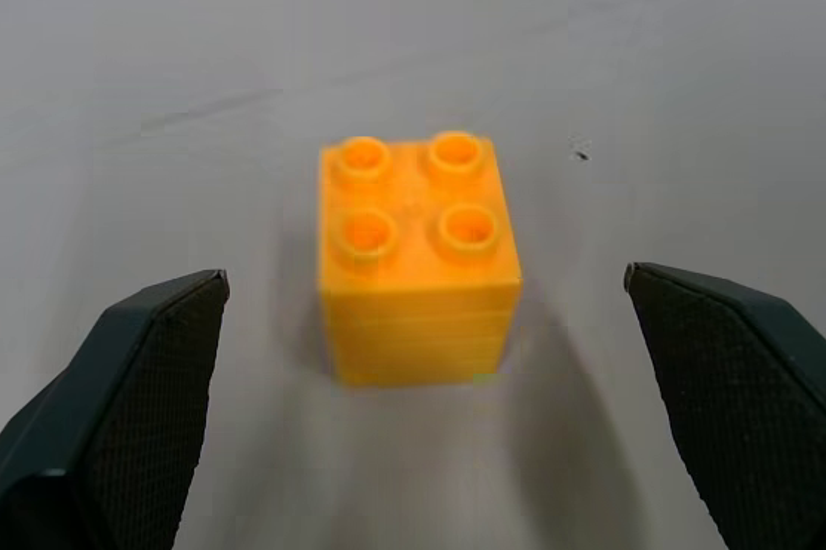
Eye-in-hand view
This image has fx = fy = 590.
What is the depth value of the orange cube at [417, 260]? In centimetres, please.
10.1cm.
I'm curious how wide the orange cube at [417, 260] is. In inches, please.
1.4in, roughly.
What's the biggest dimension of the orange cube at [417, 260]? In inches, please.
Estimated 1.9in.
